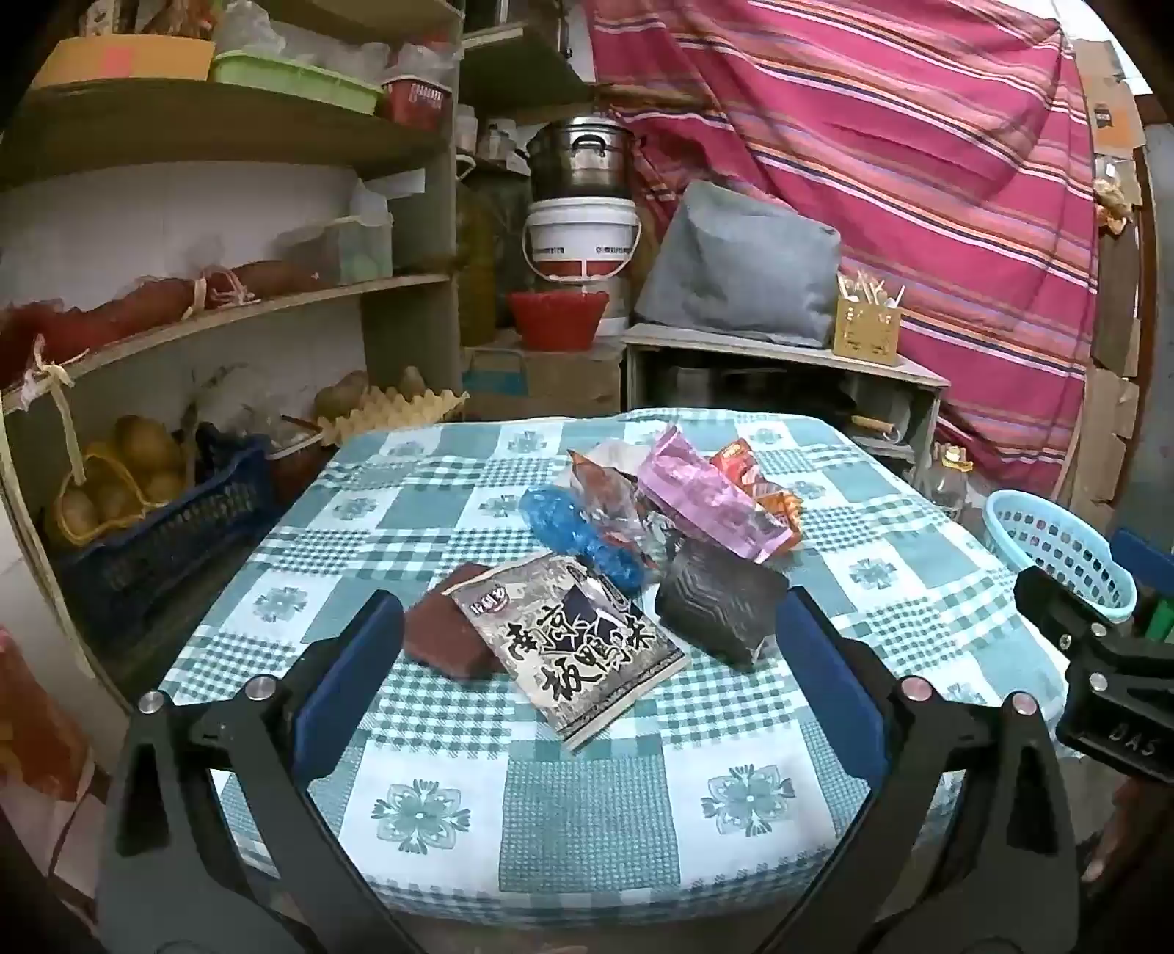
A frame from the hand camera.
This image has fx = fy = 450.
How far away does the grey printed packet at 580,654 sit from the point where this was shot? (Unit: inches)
9.2in.
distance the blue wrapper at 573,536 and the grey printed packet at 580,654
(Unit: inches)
4.3in.
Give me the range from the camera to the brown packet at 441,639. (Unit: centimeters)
23.7cm.
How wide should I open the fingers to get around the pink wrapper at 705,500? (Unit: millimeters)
46mm.
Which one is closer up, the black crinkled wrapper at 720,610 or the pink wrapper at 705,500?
The black crinkled wrapper.
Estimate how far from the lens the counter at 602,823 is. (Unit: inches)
6.3in.
